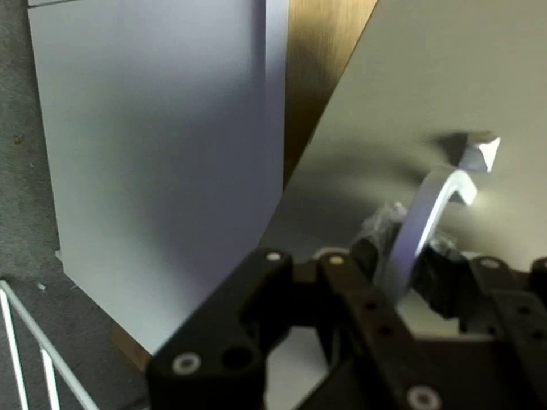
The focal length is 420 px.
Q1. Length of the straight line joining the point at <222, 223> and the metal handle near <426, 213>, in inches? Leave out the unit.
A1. 14.9

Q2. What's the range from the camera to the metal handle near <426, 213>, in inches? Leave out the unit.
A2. 5.7

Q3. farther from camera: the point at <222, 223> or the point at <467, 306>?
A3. point at <222, 223>

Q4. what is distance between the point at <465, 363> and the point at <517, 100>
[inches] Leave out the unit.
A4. 5.8

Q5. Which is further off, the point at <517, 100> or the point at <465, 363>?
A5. point at <517, 100>

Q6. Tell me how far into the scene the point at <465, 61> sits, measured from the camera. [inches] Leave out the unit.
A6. 8.0

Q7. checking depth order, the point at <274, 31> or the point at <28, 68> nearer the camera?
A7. point at <274, 31>

